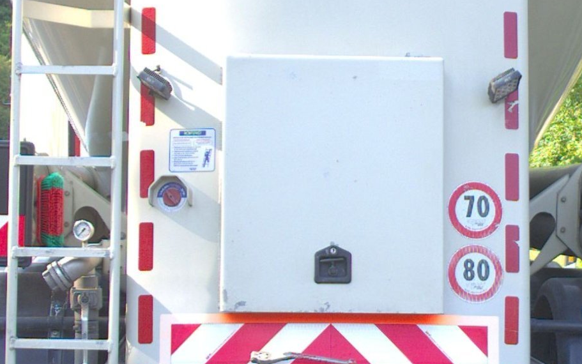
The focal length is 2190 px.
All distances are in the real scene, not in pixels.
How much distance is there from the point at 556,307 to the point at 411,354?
3.04 ft

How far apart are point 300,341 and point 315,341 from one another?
5 centimetres

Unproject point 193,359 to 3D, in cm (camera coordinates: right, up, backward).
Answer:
(-31, -57, -713)

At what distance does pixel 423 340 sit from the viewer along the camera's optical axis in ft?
23.4

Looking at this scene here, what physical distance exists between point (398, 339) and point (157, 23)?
1336mm

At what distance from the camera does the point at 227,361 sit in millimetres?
7153

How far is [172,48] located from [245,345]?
1.06 meters

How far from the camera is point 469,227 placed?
284 inches

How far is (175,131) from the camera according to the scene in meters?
7.41

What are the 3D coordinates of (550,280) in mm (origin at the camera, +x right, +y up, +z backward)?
(1010, -379, -8496)

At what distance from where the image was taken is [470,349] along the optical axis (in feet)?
23.5

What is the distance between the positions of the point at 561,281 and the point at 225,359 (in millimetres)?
2253

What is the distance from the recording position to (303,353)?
23.4ft

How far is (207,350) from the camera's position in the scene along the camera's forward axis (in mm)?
7136

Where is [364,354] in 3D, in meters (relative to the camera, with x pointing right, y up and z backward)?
(0.24, -0.56, -7.13)

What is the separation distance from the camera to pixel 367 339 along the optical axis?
23.4ft

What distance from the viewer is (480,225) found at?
727 centimetres

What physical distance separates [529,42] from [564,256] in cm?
135
